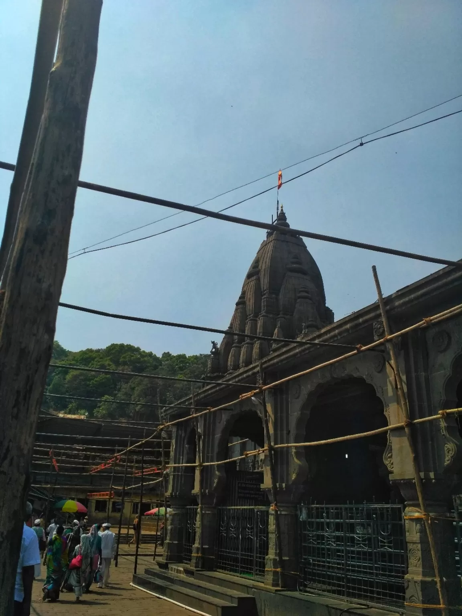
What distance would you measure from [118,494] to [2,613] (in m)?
31.6

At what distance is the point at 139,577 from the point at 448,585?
8.95 metres

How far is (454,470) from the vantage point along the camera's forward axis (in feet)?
24.5

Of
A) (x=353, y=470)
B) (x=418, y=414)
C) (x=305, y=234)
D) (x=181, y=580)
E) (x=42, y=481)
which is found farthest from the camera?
(x=42, y=481)

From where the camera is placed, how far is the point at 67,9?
3750 mm

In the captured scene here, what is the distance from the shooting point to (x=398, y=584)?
8258 mm

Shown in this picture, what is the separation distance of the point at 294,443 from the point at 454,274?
16.9ft

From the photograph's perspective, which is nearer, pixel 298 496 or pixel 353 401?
pixel 298 496

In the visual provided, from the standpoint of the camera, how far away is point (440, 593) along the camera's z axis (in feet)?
21.6

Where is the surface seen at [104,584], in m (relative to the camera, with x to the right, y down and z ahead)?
(-3.10, 6.76, 13.27)

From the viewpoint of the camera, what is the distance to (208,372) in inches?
1024

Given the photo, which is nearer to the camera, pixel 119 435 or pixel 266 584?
pixel 266 584

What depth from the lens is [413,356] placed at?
8.30 meters

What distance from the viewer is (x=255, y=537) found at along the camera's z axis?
38.7 ft

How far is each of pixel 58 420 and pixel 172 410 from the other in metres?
22.4

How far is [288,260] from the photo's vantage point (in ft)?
89.1

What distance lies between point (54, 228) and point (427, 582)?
6692 millimetres

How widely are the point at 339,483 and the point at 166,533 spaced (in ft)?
18.6

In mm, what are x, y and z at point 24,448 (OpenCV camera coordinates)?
(-1124, 764, 2951)

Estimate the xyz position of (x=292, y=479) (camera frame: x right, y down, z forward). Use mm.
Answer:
(1193, 3338, 10594)

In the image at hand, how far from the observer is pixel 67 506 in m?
26.1

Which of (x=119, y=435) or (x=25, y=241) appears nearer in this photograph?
(x=25, y=241)

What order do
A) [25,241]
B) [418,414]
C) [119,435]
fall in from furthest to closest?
[119,435] > [418,414] > [25,241]
